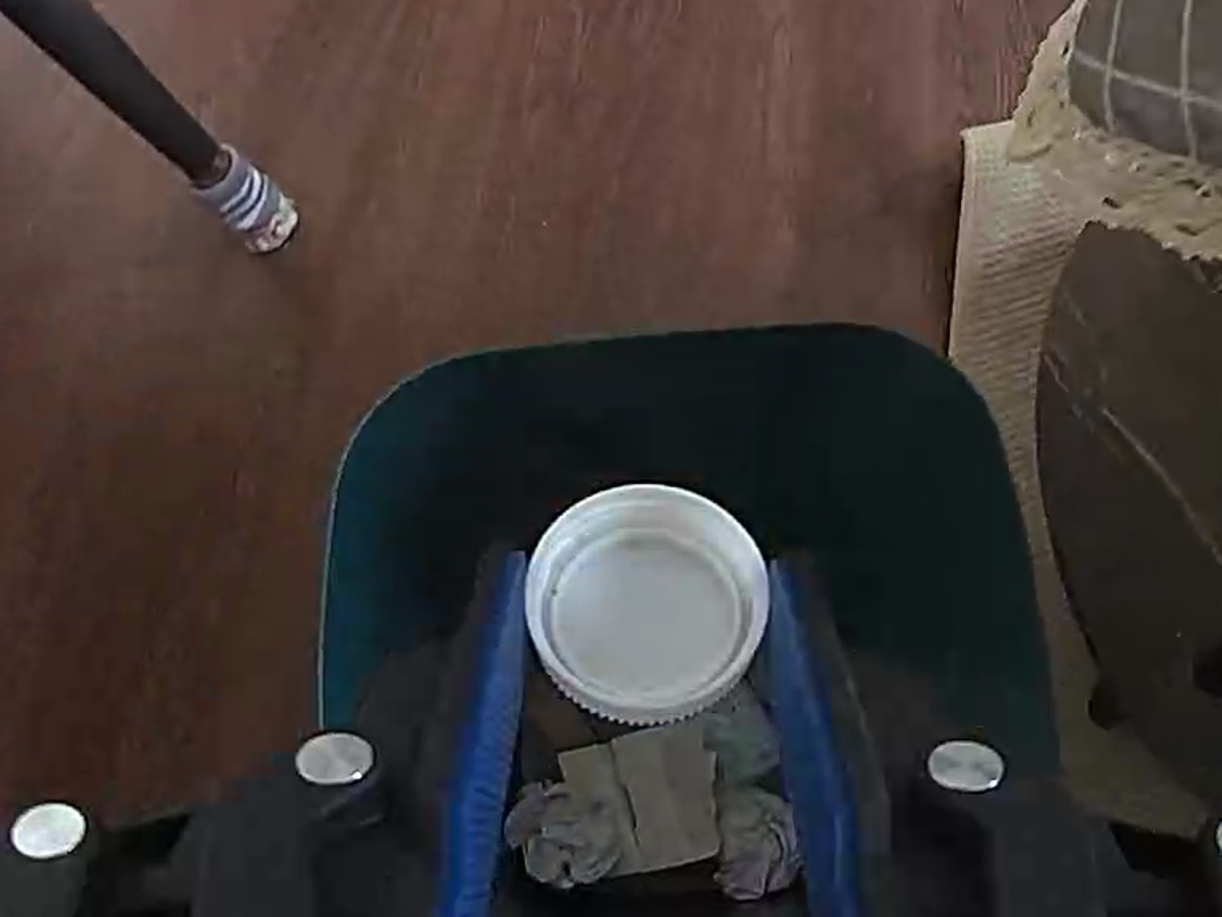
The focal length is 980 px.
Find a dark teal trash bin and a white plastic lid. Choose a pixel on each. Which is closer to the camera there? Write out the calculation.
Dark teal trash bin: at (400, 486), depth ~ 34.7 cm
White plastic lid: at (646, 624), depth ~ 11.7 cm
Compare the depths: 11.7 < 34.7
Closer to the camera: white plastic lid
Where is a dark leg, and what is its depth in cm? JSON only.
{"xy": [66, 40], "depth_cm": 46.5}
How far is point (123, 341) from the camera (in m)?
0.665
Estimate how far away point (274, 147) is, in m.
0.748
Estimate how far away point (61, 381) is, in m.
0.650
